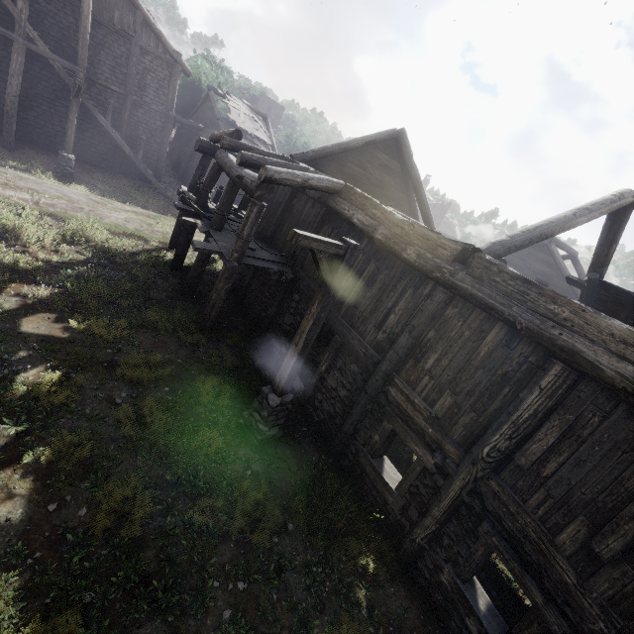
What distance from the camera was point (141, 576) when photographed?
4.29 metres

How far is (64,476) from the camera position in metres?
4.93

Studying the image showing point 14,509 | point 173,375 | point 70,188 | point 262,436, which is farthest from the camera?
point 70,188

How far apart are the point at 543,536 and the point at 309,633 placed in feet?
11.9

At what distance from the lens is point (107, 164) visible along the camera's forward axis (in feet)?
68.6

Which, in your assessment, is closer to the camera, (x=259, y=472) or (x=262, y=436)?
(x=259, y=472)

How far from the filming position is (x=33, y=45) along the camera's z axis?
1516 centimetres

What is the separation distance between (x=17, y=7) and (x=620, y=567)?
2655 cm

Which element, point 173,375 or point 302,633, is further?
point 173,375

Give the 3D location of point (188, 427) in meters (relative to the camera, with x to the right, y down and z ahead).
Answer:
(-2.56, 2.20, 6.32)

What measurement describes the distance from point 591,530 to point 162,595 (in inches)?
226

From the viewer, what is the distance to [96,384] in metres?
6.59

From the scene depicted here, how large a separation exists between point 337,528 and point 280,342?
5502 millimetres

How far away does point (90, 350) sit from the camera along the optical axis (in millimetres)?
7430

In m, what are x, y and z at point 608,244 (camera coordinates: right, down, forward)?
(8.42, -2.10, 9.15)

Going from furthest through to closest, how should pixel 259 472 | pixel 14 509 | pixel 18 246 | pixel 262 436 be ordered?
pixel 18 246, pixel 262 436, pixel 259 472, pixel 14 509

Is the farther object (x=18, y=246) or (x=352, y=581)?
(x=18, y=246)

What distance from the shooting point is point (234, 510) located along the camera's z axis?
5582mm

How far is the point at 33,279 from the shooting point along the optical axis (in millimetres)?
8742

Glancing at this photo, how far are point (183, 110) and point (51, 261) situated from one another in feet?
83.7

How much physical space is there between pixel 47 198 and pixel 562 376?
691 inches

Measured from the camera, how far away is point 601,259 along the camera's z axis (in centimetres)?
962

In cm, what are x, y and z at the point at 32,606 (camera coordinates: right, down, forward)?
(-328, 333, 365)
